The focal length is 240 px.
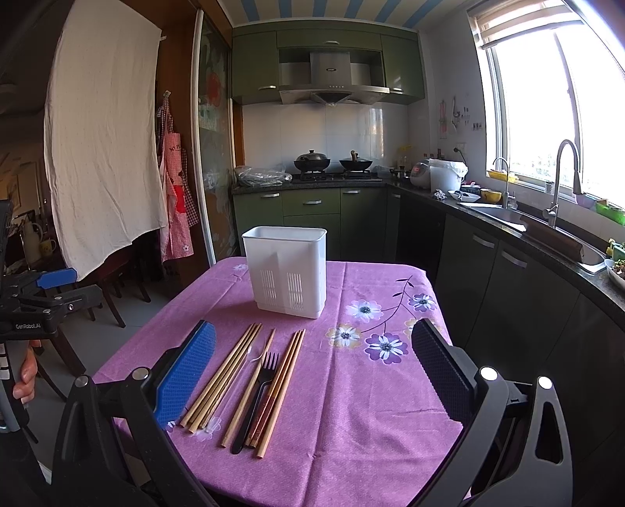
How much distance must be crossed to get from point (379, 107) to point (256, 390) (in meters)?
2.65

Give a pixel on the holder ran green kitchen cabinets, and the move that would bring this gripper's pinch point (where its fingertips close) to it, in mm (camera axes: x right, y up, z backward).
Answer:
(313, 211), offset (19, 415, -1823)

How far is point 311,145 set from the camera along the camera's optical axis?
2218 millimetres

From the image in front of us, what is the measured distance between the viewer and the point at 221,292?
54.5cm

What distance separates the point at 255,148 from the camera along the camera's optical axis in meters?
2.20

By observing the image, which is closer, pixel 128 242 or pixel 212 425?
pixel 212 425

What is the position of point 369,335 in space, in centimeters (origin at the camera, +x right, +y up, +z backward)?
(10.2, -13.5, -39.1)

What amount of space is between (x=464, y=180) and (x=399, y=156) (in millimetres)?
1020

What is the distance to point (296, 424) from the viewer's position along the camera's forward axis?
246 mm

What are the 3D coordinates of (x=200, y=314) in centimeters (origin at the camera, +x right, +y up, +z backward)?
(-23.2, -12.2, -46.1)

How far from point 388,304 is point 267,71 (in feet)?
6.92

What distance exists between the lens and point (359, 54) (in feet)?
5.38

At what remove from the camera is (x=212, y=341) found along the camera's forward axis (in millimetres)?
112

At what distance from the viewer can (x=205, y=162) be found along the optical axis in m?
1.37

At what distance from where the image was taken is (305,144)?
2.21 meters

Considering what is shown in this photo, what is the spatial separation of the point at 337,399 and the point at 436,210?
1168mm

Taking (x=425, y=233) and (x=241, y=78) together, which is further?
(x=241, y=78)

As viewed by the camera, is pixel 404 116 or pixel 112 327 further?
pixel 404 116
